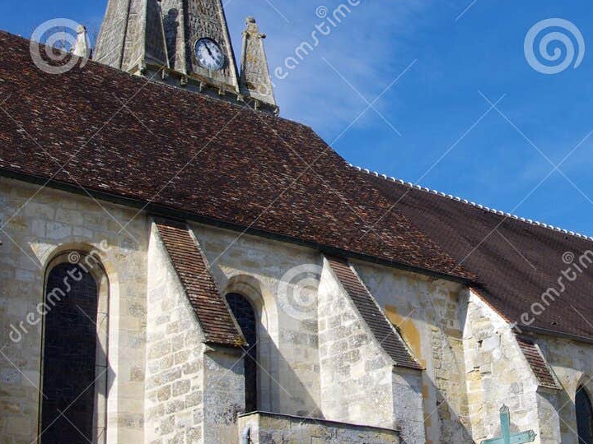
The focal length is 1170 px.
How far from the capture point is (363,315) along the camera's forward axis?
1982 centimetres

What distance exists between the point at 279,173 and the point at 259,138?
5.23 feet

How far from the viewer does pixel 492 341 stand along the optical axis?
22.6 m

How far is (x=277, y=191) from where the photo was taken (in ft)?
72.0

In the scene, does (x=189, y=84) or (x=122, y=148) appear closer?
(x=122, y=148)

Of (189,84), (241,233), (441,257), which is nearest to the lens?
(241,233)

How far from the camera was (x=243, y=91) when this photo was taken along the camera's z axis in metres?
40.7

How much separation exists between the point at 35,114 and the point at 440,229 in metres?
10.9

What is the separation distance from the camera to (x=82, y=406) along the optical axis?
17.5m

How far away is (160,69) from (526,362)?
64.3ft

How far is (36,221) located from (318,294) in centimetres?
531

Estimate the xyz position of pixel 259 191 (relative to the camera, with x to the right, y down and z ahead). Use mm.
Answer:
(-666, -545, 21414)

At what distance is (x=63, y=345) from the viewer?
17622 millimetres

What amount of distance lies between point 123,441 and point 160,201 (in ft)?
12.5

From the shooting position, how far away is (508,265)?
27058 mm

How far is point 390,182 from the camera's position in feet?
93.3

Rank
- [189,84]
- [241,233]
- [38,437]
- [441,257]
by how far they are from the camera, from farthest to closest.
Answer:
[189,84]
[441,257]
[241,233]
[38,437]

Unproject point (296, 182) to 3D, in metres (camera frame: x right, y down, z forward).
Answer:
(0.02, -0.76, 22.93)

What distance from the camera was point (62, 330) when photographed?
17698 millimetres

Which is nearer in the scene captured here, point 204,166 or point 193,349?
point 193,349

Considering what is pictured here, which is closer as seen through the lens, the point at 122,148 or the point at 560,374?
the point at 122,148

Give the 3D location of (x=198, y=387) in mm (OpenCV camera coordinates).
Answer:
(-1362, 2345, 16934)

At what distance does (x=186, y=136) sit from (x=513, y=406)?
26.1 ft
